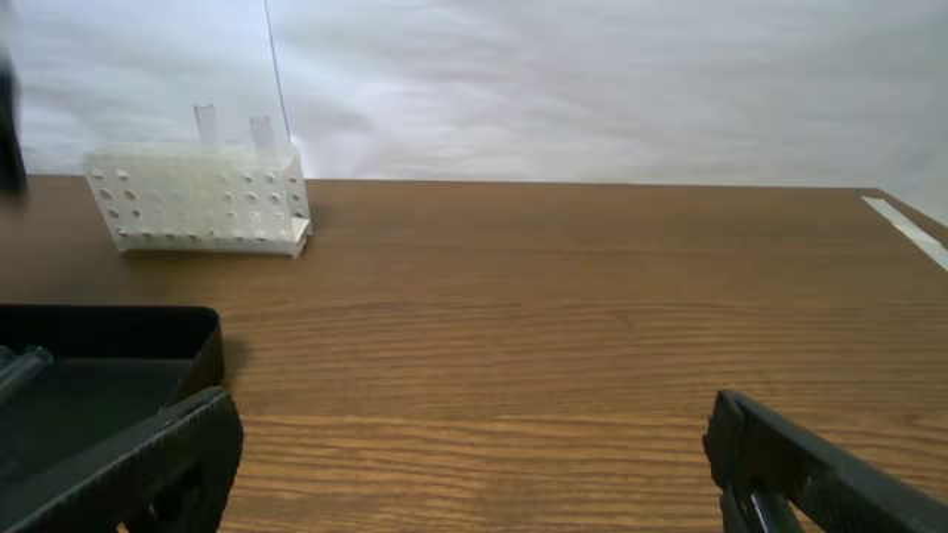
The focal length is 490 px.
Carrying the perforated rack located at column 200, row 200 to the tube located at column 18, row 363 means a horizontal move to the left in the frame.
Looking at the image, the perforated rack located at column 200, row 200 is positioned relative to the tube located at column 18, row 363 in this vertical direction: up.
